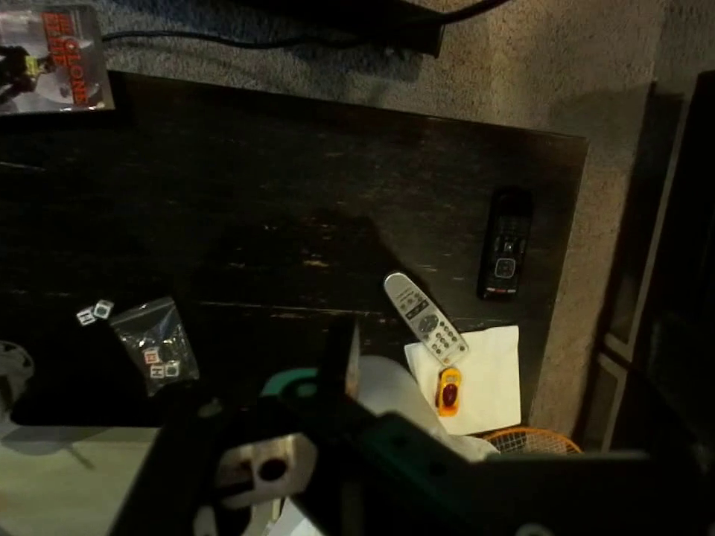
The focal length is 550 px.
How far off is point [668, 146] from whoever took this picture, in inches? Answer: approximately 44.4 inches
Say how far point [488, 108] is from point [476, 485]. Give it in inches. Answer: approximately 42.8 inches
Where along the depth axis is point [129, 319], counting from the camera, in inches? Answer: approximately 28.2 inches
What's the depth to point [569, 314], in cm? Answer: approximately 122.3 centimeters
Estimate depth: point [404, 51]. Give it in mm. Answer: approximately 1034 millimeters
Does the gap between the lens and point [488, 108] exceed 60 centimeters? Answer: yes
